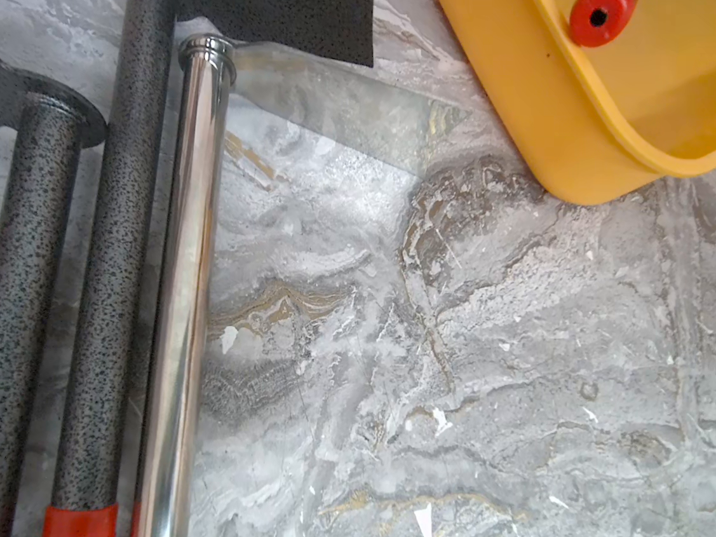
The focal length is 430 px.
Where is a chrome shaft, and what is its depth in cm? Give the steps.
Pixel: (175, 375)
Edges: (154, 337), (204, 342)
Apparent size = sqrt((204 - 154)^2 + (342 - 337)^2) = 50 px
Physical size: about 1.9 cm
Depth = focal length * physical size / apparent size = 430 * 1.9 / 50 = 16.3 cm
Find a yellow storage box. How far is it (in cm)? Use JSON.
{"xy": [700, 114], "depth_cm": 33.2}
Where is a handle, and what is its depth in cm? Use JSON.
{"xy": [602, 10], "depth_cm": 19.2}
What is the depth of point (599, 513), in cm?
24.3
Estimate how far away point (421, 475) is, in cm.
21.7
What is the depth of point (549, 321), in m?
0.26
